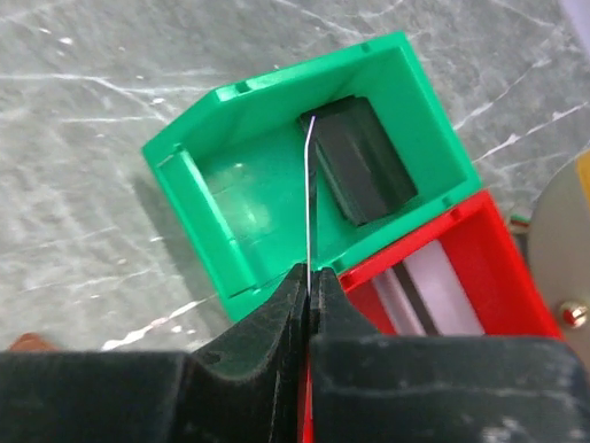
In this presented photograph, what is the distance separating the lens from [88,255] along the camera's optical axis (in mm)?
284

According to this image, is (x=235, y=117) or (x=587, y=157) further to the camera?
(x=587, y=157)

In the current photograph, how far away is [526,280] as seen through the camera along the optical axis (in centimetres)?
28.9

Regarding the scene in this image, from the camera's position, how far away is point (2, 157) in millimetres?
281

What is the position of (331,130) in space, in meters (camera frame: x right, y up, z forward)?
(0.027, 0.066, 0.328)

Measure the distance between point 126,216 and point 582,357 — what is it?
0.357 meters

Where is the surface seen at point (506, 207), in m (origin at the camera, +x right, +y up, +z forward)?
(0.194, 0.013, 0.399)

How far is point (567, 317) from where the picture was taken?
32.8 cm

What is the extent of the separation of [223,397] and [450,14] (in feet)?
1.530

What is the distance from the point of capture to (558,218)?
32.6 cm

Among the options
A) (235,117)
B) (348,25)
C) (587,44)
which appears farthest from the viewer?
(587,44)

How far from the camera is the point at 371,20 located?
39.1 cm

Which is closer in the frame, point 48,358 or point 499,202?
point 48,358

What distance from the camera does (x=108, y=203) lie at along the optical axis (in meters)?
0.294

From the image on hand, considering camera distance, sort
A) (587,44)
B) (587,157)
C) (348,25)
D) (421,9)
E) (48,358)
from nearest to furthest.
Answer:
(48,358) < (587,157) < (348,25) < (421,9) < (587,44)

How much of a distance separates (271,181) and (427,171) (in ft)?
0.373

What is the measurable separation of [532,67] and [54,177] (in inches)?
17.56

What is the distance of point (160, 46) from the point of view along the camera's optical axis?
326 millimetres

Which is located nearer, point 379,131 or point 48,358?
point 48,358

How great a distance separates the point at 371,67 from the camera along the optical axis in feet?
0.997

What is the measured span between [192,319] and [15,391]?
270 millimetres

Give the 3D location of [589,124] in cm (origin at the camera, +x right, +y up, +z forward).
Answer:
(31.8, 10.5, 46.0)

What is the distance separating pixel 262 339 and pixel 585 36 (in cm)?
57.5
